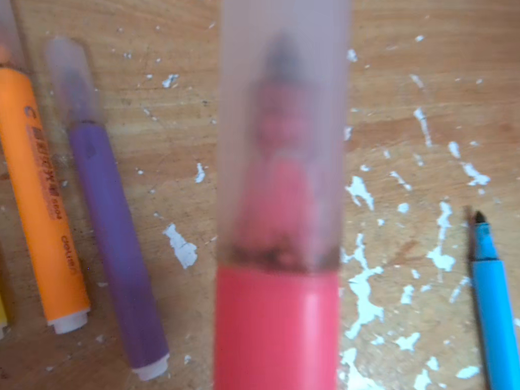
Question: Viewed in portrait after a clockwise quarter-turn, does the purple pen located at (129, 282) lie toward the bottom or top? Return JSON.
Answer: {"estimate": "top"}

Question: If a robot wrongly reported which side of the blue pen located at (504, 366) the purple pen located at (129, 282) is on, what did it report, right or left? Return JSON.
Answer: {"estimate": "right"}

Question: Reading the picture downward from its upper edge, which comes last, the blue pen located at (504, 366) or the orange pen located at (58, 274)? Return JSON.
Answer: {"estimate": "the blue pen"}

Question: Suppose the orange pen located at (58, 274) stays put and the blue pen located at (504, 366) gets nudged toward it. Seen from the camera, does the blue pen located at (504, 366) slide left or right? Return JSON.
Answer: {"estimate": "left"}

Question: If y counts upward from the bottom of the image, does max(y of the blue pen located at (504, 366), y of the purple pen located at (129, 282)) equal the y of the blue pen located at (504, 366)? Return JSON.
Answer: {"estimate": "no"}

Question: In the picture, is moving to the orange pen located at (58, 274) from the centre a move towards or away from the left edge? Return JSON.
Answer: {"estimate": "towards"}

